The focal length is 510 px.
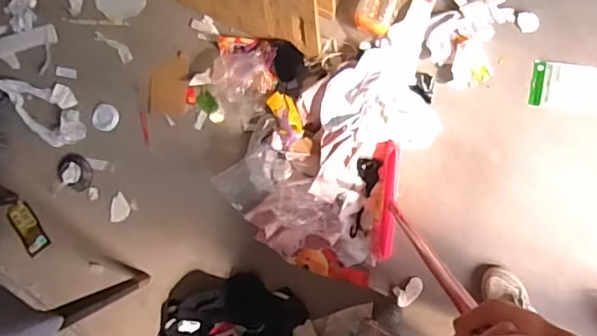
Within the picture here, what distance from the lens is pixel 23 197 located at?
186.0cm

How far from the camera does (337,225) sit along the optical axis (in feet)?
4.483

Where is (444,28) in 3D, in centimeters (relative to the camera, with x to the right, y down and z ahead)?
(39.8, -38.0, 132.0)

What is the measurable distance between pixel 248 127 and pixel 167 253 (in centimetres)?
47.8

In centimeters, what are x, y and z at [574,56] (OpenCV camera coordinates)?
(72.0, -29.2, 121.3)

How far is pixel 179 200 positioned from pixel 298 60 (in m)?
0.580

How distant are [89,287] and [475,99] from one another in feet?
4.305

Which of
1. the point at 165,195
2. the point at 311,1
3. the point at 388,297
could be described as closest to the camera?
the point at 311,1

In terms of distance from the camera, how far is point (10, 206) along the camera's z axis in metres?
1.873

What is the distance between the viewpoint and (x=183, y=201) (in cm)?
167.6

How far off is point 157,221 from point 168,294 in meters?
0.226

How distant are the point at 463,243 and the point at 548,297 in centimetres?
26.2

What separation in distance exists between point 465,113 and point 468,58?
0.489 feet

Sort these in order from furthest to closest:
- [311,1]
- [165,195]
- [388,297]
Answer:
[165,195]
[388,297]
[311,1]

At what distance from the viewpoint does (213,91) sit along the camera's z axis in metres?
1.577

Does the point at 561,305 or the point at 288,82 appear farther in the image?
the point at 288,82

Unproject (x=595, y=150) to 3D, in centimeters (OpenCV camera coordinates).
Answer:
(78.5, -4.6, 123.1)

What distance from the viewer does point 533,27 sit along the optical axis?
125.9cm

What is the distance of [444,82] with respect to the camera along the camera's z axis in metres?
1.316

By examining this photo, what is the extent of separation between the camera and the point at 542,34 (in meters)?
1.253

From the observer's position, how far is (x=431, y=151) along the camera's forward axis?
4.393ft

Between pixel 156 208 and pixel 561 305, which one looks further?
pixel 156 208

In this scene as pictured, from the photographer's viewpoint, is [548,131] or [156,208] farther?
[156,208]
